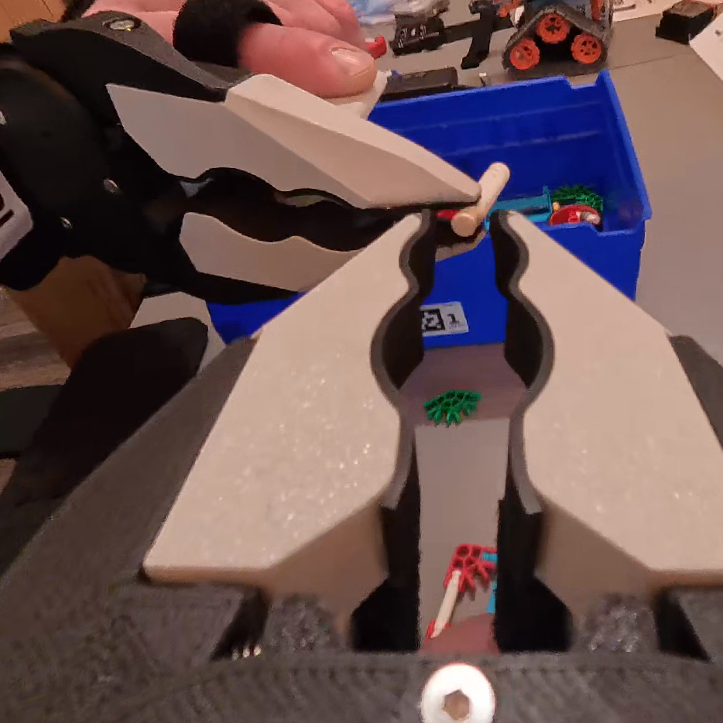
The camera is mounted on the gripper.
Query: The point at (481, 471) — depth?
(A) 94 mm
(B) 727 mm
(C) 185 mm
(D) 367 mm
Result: (D)
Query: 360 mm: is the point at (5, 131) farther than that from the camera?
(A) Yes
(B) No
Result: (B)
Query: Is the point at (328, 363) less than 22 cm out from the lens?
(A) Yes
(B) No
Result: (A)
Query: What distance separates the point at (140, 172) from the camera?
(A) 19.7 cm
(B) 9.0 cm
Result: (A)
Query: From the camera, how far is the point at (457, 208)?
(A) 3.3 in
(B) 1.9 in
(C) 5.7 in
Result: (C)
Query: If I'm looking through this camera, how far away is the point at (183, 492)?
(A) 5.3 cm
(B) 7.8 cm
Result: (B)
